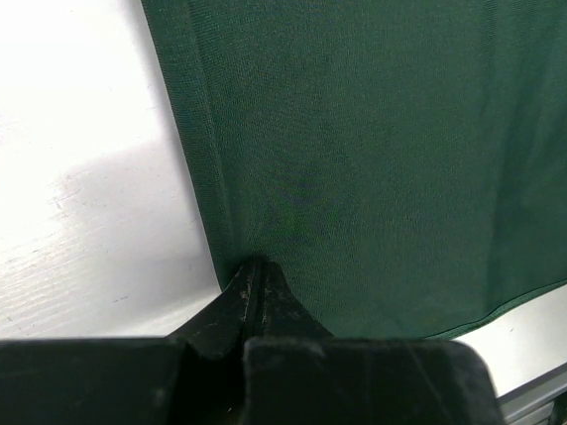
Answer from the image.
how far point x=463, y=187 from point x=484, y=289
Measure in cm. Approximately 7.0 centimeters.
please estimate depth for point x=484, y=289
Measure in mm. Estimated at 206 millimeters.
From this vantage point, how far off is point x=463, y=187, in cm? Around 16.9 centimeters.
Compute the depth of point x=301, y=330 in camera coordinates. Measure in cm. Point x=301, y=330 sits about 8.1 centimeters away.
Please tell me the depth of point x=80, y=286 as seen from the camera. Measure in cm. Roughly 12.9 centimeters from the viewpoint.
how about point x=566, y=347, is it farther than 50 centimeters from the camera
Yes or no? No.
